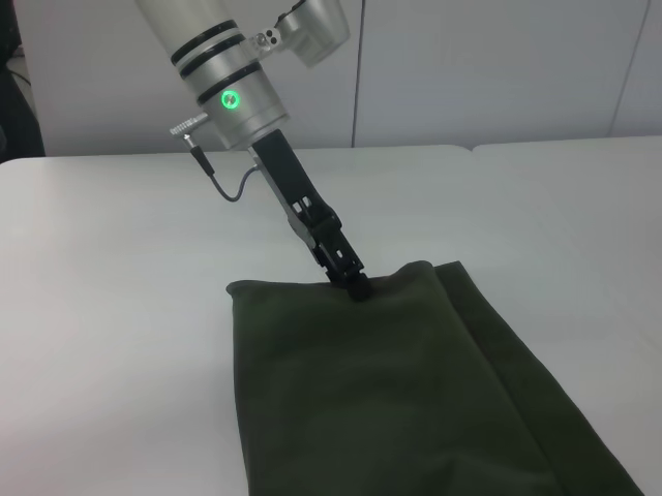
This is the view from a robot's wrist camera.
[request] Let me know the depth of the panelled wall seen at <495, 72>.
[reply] I'd estimate 84.9 centimeters.
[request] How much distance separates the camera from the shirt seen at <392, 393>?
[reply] The camera is 45.8 centimeters from the shirt seen at <392, 393>.
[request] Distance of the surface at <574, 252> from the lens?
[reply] Maybe 64.5 centimeters.
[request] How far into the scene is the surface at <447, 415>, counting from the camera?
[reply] Its depth is about 44.4 centimeters.
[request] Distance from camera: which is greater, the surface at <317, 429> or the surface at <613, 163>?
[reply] I think the surface at <613, 163>.
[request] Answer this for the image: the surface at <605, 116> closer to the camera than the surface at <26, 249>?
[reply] nope
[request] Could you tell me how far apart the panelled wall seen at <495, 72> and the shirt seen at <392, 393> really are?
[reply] 54.8 centimeters
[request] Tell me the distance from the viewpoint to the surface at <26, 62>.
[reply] Somewhere near 74.3 centimeters.
